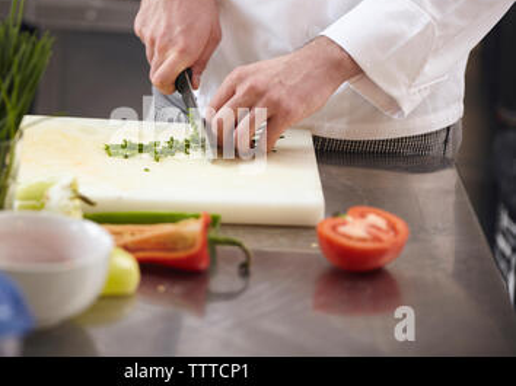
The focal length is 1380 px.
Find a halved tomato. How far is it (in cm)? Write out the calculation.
Location: (362, 238)
Opposite edges: (318, 242), (408, 233)
Size in the image = √((408 − 318)² + (242 − 233)²) = 90 px
Actual size ≈ 8.4 cm
Distance = focal length × actual size / size in the image = 1380 × 8.4 / 90 = 128.8 cm
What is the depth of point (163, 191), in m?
1.434
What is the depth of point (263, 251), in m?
1.334
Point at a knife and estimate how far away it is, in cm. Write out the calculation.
Location: (196, 112)
Opposite edges: (181, 73), (213, 159)
Size in the image = √((213 − 181)² + (159 − 73)²) = 92 px
Actual size ≈ 10.8 cm
Distance = focal length × actual size / size in the image = 1380 × 10.8 / 92 = 162.0 cm
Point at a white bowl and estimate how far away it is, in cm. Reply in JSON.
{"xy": [40, 257], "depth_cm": 116.7}
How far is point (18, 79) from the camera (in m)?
1.209
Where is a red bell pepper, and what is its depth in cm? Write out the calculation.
Location: (169, 238)
Opposite edges: (86, 216), (251, 255)
Size in the image = √((251 − 86)² + (255 − 216)²) = 170 px
Actual size ≈ 15.5 cm
Distance = focal length × actual size / size in the image = 1380 × 15.5 / 170 = 125.8 cm
